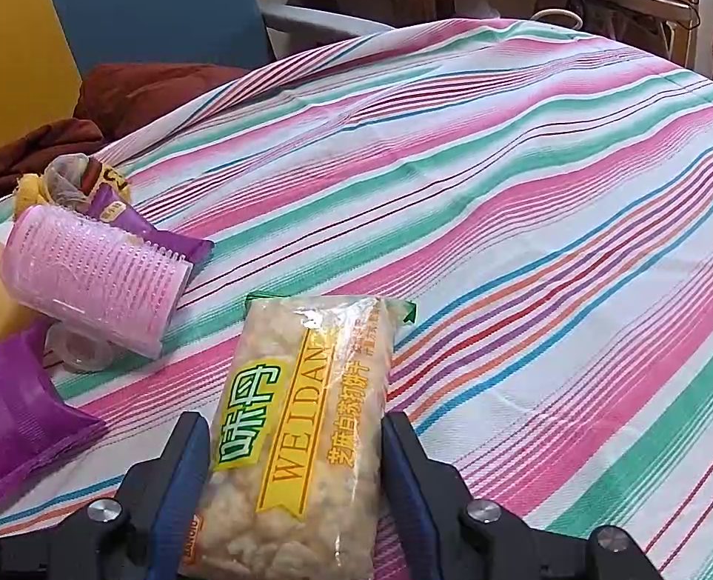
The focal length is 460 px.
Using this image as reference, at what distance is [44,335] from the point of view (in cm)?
14.6

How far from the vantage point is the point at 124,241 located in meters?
0.139

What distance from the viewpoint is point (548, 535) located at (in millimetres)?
76

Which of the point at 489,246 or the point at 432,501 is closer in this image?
the point at 432,501

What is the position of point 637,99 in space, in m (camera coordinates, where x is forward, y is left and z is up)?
(0.288, -0.229, 0.149)

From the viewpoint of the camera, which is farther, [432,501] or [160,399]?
[160,399]

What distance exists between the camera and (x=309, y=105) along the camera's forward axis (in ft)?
1.037

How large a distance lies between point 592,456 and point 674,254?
0.364ft

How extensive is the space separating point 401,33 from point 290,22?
1.345ft

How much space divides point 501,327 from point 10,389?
6.63 inches

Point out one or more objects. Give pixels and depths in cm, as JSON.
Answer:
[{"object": "snack packet", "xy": [303, 452], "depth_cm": 10.3}, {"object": "striped tablecloth", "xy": [599, 200], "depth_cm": 19.8}]

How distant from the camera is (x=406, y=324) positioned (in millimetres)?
155

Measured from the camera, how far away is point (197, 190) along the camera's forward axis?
248mm

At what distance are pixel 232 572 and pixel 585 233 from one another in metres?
0.183

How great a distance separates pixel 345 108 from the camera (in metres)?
0.301

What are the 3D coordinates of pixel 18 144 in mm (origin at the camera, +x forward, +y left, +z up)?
(277, 266, 122)

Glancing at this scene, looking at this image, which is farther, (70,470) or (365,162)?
(365,162)

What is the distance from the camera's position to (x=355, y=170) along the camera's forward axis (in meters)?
0.239
